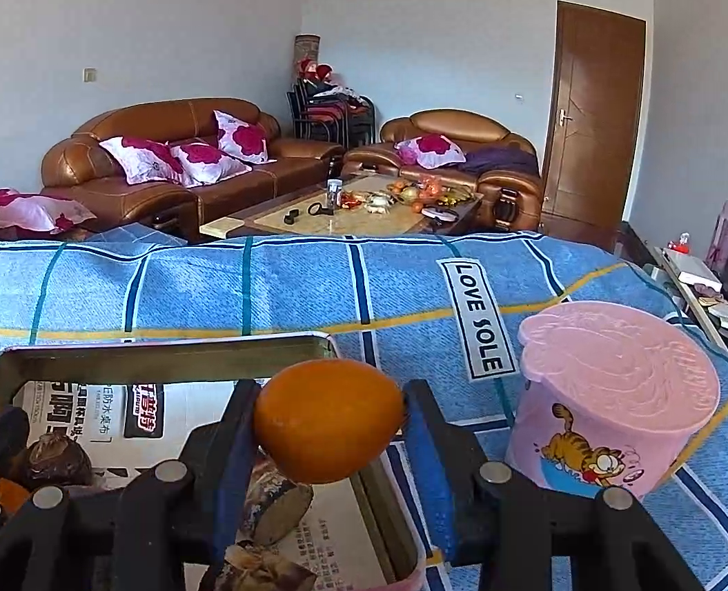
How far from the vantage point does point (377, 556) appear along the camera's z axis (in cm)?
15.4

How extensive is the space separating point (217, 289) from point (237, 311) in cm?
2.1

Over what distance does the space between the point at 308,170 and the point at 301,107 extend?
1.096 meters

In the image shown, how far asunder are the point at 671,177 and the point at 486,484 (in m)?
3.677

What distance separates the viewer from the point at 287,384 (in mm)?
105

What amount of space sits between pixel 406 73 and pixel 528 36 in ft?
4.178

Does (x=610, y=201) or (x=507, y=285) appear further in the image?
(x=610, y=201)

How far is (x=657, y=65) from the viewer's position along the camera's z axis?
108.31 inches

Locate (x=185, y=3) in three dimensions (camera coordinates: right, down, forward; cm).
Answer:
(-129.8, -219.9, 241.2)

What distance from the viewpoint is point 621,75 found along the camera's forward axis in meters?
3.050

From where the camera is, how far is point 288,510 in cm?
15.5

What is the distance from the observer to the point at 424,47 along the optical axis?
355.2cm

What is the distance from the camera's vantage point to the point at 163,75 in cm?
249.3

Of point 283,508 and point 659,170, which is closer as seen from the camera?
point 283,508

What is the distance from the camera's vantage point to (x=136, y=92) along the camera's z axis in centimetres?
232.2

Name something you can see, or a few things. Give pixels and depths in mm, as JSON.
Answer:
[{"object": "pink lid", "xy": [609, 398], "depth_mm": 141}, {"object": "low coffee table", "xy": [361, 218], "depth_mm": 1599}, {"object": "brown door", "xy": [588, 109], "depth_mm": 3310}, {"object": "smooth orange citrus fruit", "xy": [329, 421], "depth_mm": 99}]

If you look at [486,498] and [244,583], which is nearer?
[486,498]

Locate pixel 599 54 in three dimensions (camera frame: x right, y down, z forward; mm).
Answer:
(2261, -2199, 3047)
